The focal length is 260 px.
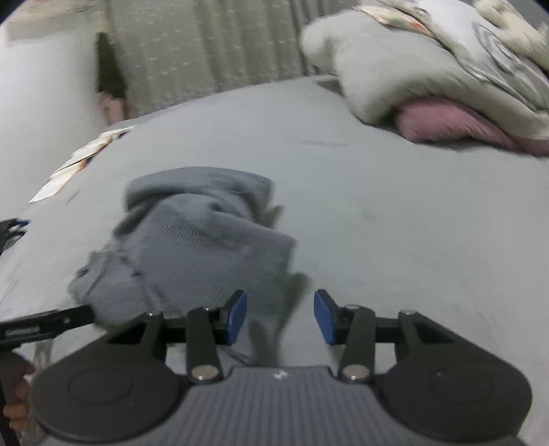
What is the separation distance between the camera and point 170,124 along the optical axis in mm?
875

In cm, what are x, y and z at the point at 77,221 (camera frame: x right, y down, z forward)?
(-43.9, -3.4, 42.2)

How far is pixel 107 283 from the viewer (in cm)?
20.3

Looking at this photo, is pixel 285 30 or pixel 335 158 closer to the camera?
pixel 335 158

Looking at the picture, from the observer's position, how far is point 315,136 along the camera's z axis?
0.482 metres

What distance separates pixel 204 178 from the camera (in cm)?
25.0

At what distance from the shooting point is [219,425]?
0.038 meters

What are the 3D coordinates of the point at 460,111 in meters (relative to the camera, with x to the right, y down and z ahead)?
(0.326, -0.227, 0.337)

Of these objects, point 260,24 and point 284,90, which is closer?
point 284,90

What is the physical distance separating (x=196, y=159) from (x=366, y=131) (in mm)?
357

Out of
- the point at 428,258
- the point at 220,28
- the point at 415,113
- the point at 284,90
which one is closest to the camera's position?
the point at 428,258

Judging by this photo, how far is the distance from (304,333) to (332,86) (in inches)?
39.89

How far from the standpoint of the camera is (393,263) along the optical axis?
8.63 inches

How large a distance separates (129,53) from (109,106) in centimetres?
57.3

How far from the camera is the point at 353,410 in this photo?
0.138 ft

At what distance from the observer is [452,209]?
0.258 meters

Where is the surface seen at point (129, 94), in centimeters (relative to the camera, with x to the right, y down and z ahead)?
(-147.6, -138.3, 188.2)

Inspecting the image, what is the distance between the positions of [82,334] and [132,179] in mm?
401

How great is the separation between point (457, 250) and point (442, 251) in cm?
1.8

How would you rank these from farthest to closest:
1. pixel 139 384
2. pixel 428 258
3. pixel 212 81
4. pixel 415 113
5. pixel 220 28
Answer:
pixel 212 81
pixel 220 28
pixel 415 113
pixel 428 258
pixel 139 384

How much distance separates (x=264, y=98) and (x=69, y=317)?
940 mm

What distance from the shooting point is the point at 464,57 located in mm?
292

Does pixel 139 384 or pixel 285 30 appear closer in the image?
pixel 139 384
